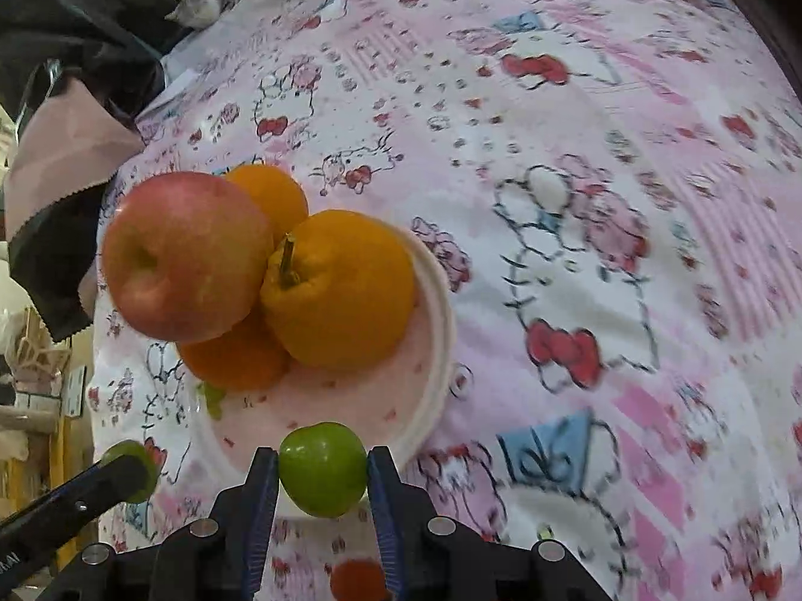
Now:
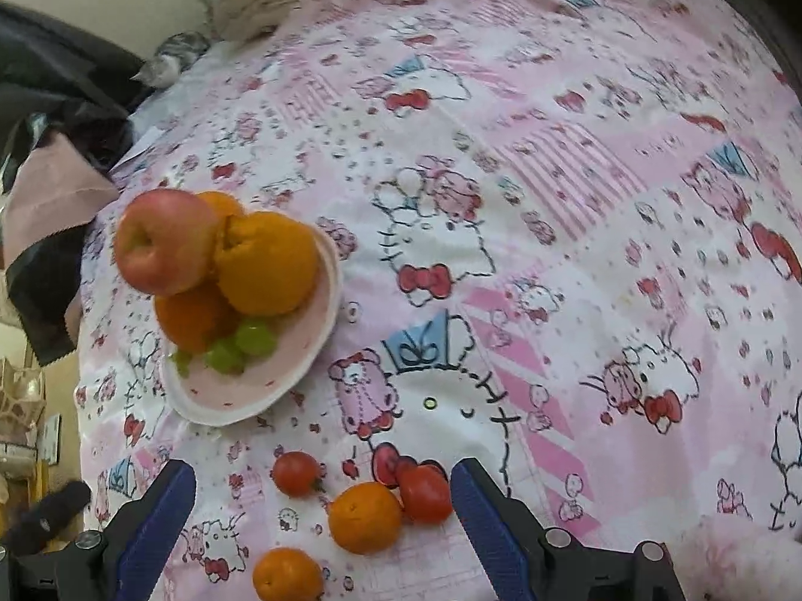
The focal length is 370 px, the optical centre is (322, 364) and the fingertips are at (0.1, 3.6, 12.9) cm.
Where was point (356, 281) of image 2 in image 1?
[468, 331]
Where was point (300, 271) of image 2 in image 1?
[393, 316]
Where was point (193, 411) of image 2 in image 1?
[226, 472]
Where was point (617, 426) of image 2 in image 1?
[723, 593]
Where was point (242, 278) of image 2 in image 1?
[303, 322]
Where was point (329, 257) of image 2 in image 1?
[433, 287]
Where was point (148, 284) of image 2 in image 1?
[155, 333]
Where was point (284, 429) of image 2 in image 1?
[348, 521]
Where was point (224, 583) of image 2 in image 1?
out of view
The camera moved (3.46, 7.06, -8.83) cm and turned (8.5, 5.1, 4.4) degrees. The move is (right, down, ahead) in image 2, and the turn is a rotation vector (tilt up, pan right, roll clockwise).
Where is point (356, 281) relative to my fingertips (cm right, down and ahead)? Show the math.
In image 1: (468, 331)
Lens distortion: small
Corrected for the turn = (468, 331) rotated by (-8.5, -5.1, -4.4) degrees = (430, 377)
Shift in y = 377 − 281 = 96 px
Pixels from centre = 377 − 364 = 13 px
Depth = (focal length × move down − pixels from centre × move ahead) ÷ shift = (370 × 7.06 − 13 × (-8.83)) ÷ 96 = (2612.2 − (-114.79)) ÷ 96 = 2726.99 ÷ 96 = 28.4 cm
Right of the camera ≈ 2.7 cm
Down from the camera ≈ -6.5 cm
From the fingertips = (right, down, depth) − fingertips = (2.7, -6.5, 28.4) − (0.1, 3.6, 12.9) = (2.6, -10.1, 15.5) cm
Would closing now pinch that exact spot? no
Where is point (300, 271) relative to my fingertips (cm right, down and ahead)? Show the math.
In image 1: (393, 316)
Lens distortion: small
Corrected for the turn = (393, 316) rotated by (-8.5, -5.1, -4.4) degrees = (357, 367)
Shift in y = 367 − 271 = 96 px
Pixels from centre = 367 − 364 = 3 px
Depth = (focal length × move down − pixels from centre × move ahead) ÷ shift = (370 × 7.06 − 3 × (-8.83)) ÷ 96 = (2612.2 − (-26.49)) ÷ 96 = 2638.69 ÷ 96 = 27.5 cm
Right of the camera ≈ -1.7 cm
Down from the camera ≈ -7.1 cm
From the fingertips = (right, down, depth) − fingertips = (-1.7, -7.1, 27.5) − (0.1, 3.6, 12.9) = (-1.8, -10.7, 14.6) cm
Would closing now pinch that exact spot? no
